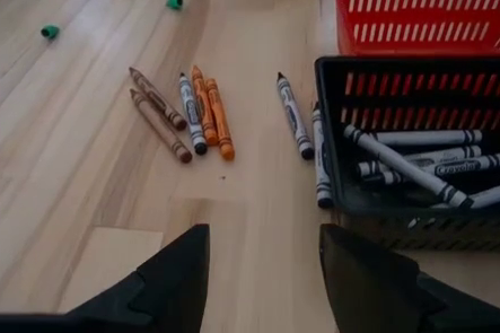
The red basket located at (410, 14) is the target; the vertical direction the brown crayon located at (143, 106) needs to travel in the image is up.
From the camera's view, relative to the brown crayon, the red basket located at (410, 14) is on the right.
